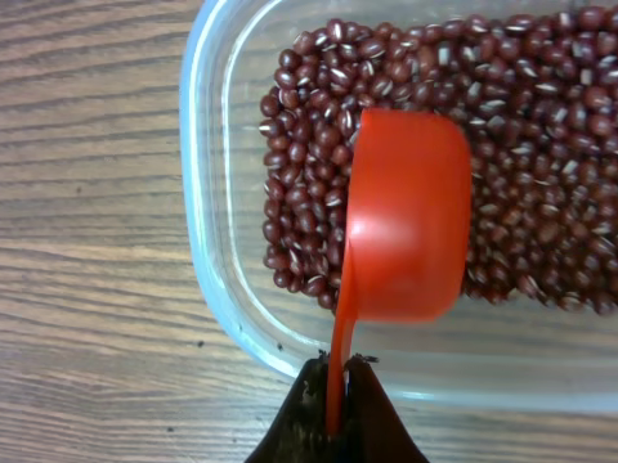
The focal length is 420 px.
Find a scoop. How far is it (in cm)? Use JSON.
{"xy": [410, 188], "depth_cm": 9.9}
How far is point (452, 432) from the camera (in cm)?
19.0
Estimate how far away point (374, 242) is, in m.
0.098
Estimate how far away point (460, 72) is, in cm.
12.7
